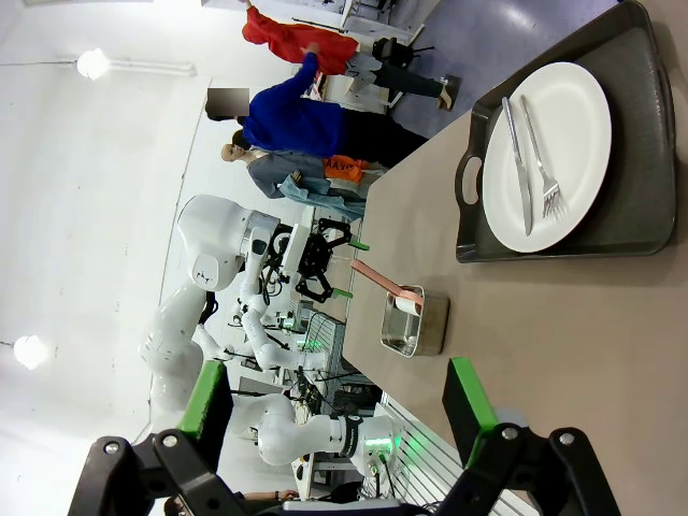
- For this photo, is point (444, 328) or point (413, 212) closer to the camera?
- point (444, 328)
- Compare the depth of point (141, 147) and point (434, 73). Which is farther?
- point (141, 147)
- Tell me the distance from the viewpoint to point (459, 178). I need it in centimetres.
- 64.2 cm
